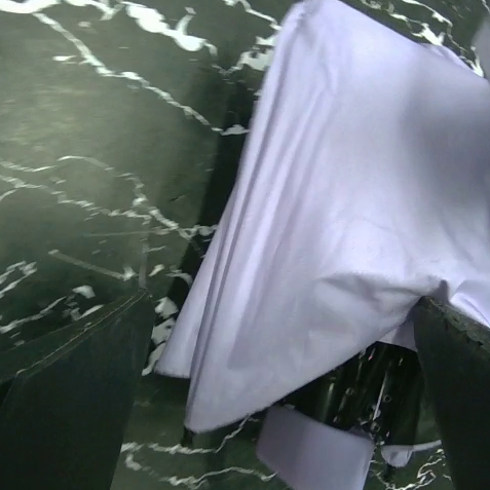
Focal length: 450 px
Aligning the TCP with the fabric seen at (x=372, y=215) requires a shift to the right.
